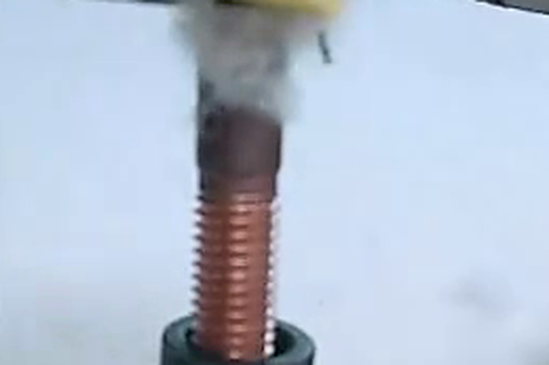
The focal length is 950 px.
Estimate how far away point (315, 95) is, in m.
0.36
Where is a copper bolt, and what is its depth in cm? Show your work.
Pixel: (235, 138)
Edges: (229, 361), (240, 111)
Span in pixels = √((240 − 229)² + (361 − 111)²) = 250 px
Real span ≈ 3.0 cm
Distance = focal length × real span / span in pixels = 950 × 3.0 / 250 = 11.4 cm
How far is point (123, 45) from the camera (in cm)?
40.2
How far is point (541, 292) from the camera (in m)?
0.26
